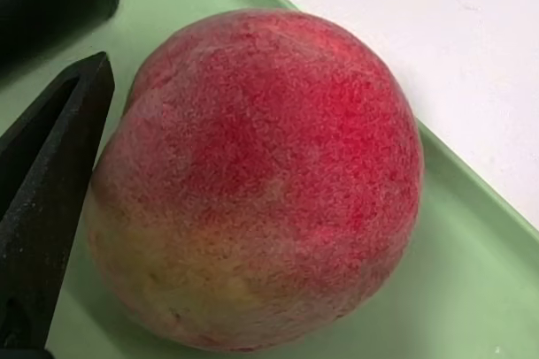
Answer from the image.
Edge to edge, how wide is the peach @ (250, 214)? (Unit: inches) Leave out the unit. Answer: 2.2
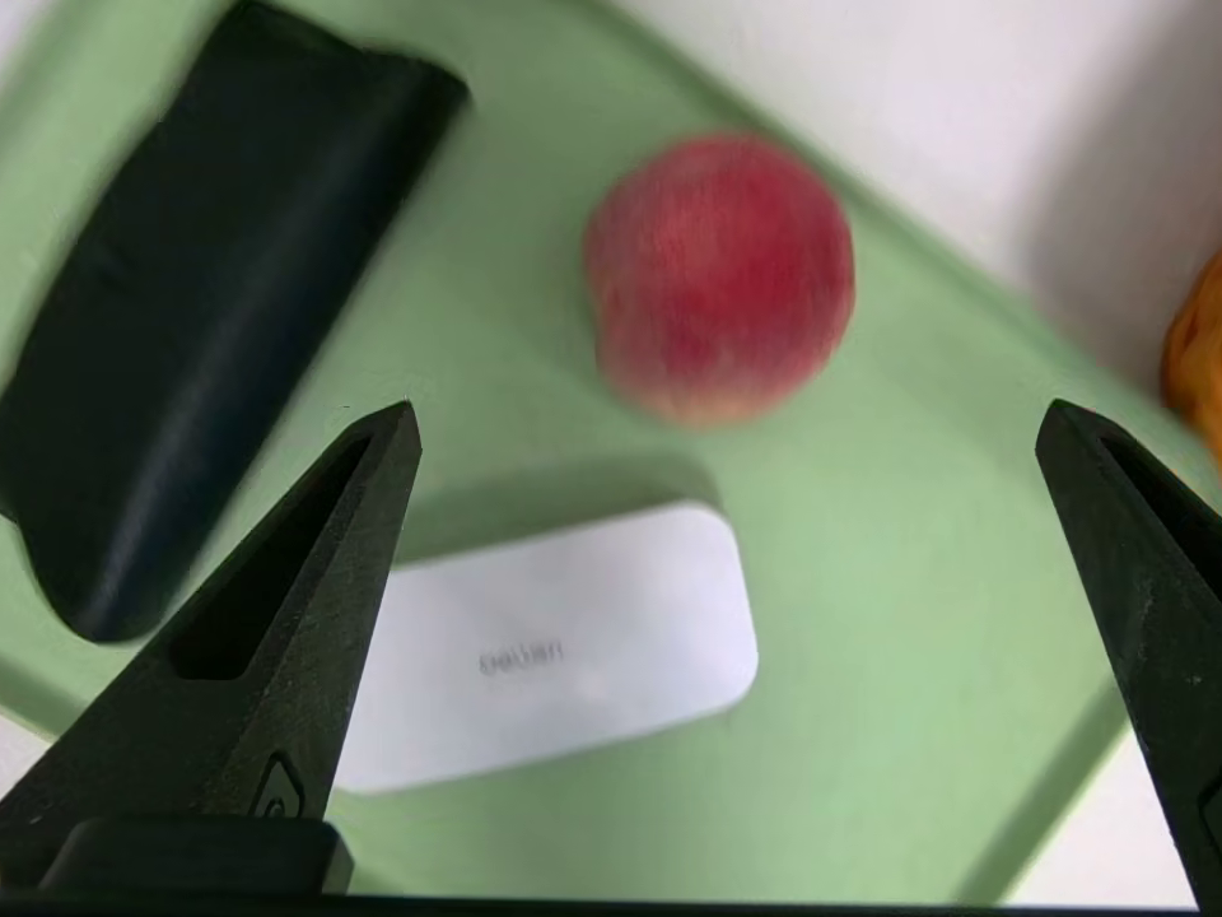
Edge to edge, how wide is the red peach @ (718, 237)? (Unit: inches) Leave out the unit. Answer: 2.4
